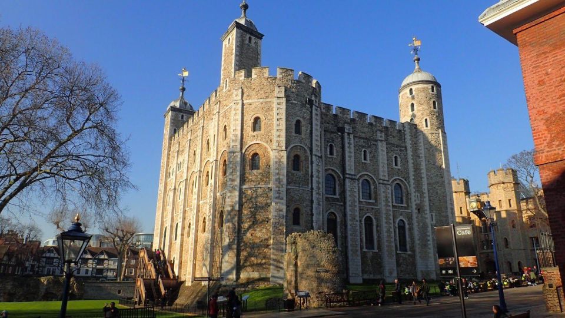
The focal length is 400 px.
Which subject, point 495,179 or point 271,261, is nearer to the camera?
point 271,261

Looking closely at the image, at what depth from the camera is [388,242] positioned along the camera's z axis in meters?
31.1

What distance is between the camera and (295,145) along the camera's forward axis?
26266 mm

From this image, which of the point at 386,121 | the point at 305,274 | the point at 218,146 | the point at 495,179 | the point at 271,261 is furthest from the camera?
the point at 495,179

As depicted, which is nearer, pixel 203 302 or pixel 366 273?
pixel 203 302

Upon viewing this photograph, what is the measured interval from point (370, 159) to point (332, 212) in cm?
642

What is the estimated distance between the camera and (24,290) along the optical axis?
41.1 metres

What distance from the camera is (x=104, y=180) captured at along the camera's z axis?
596 inches

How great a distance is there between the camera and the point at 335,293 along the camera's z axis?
19.2 metres

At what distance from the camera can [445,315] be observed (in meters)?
14.4

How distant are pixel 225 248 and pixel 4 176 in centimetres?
1313

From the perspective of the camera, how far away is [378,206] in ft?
104

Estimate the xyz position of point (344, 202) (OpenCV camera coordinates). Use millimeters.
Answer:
(4583, 3223, 29875)

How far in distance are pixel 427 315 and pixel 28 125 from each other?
15.5 metres

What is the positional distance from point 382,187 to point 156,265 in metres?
19.4

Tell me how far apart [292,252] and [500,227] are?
36234mm

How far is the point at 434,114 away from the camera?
36.9 metres

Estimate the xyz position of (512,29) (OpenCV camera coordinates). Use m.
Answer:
(5.10, -2.87, 8.90)

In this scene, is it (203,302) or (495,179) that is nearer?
(203,302)

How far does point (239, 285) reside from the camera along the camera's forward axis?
2320 cm

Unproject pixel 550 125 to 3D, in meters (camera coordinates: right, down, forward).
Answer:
(5.35, -0.66, 8.00)

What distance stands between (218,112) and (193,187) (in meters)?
7.50

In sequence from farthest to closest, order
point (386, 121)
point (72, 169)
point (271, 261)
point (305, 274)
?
point (386, 121), point (271, 261), point (305, 274), point (72, 169)
